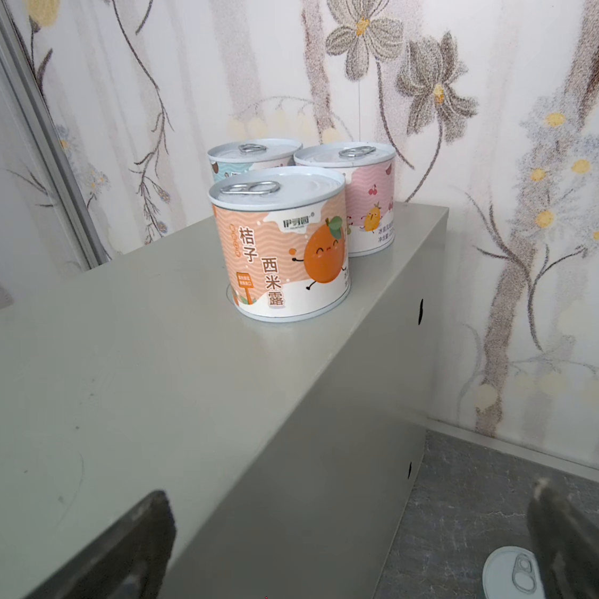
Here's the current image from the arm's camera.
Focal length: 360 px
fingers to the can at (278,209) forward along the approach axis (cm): 11.1
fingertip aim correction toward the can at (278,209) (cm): left 3.2; up 4.9
